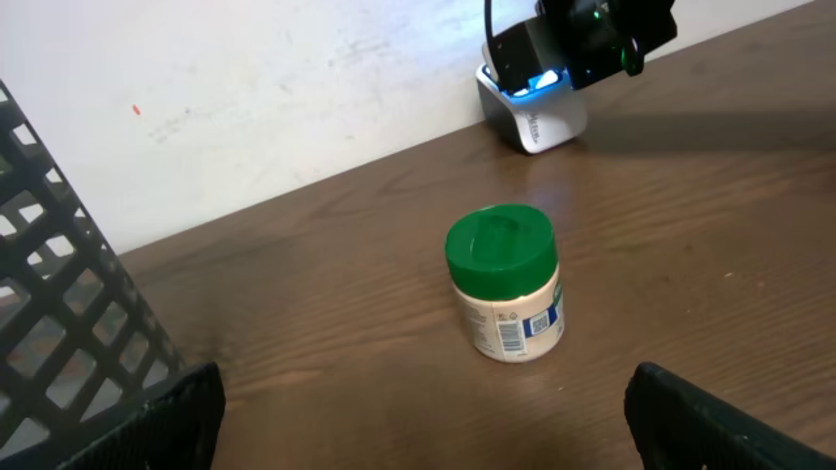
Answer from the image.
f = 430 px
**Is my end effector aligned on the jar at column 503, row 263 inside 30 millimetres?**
No

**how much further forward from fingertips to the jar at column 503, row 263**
Roughly 135 millimetres ahead of the tips.

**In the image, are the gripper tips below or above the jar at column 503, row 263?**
The gripper tips appear below the jar at column 503, row 263 in the image.

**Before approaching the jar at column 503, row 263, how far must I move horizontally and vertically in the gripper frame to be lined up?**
The in-plane displacement from the gripper axis to the jar at column 503, row 263 amounts to 46 millimetres to the right and 46 millimetres down.

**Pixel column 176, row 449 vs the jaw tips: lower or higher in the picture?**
In the picture, pixel column 176, row 449 appears lower than the jaw tips.

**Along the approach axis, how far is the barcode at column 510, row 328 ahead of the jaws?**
Close to 135 millimetres.

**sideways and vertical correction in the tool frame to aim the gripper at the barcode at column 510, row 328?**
The sideways and vertical offset from the gripper's axis to the barcode at column 510, row 328 is 54 millimetres to the right and 91 millimetres down.

